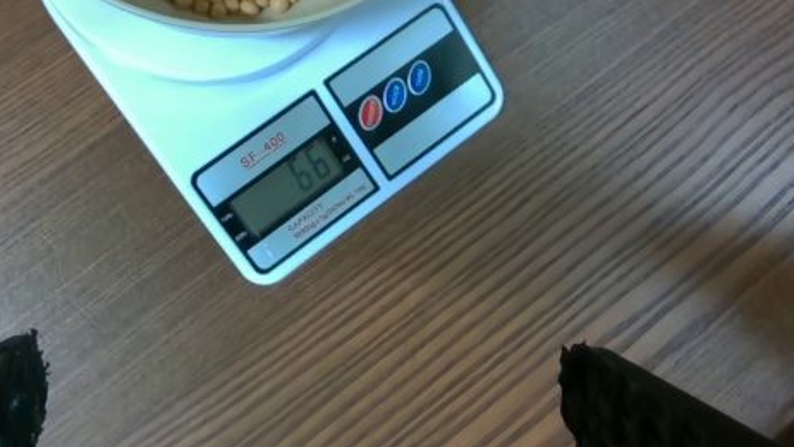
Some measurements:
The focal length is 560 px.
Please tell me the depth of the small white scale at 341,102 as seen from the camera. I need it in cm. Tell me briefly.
It's 25.2 cm away.

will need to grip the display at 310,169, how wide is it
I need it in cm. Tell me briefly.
Approximately 1.9 cm.

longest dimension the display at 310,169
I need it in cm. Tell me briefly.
Maybe 5.1 cm.

